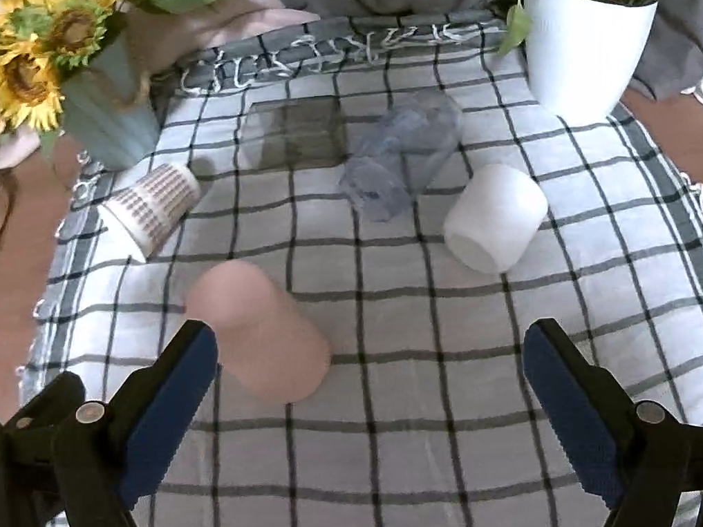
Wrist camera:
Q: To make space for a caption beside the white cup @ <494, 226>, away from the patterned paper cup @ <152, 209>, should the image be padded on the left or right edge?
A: Right
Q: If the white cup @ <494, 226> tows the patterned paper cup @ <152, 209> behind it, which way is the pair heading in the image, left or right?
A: Right
